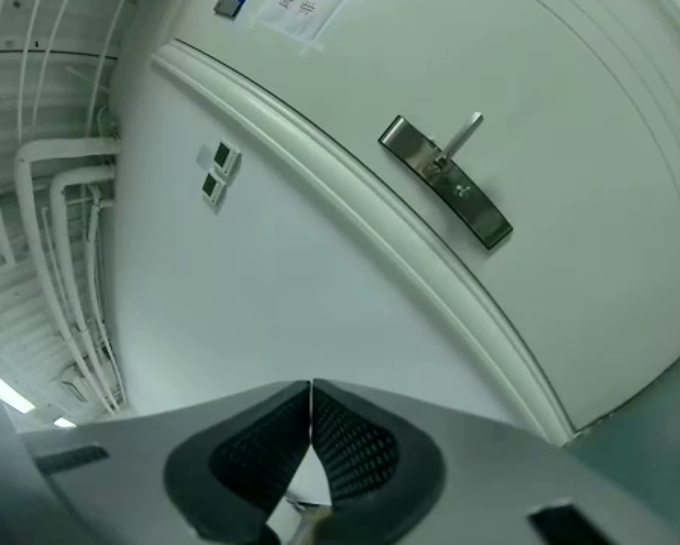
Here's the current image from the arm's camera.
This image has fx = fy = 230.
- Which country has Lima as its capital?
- Lima is the capital of Peru.
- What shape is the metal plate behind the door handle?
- It is a long, narrow rectangle that looks slightly curved in this view.
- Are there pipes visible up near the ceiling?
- Yes, there are white pipes.
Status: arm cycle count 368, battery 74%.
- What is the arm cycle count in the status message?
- The arm cycle count is 368.
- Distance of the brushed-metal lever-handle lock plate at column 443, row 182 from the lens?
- Approximately 442 mm.
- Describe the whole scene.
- A tilted wide-angle view shows a pale door with a metal lever handle beside a plain white wall with two small control panels. Pipes and lights can be seen on the ceiling at the left. The dark padded fingers of a gripper are at the bottom.
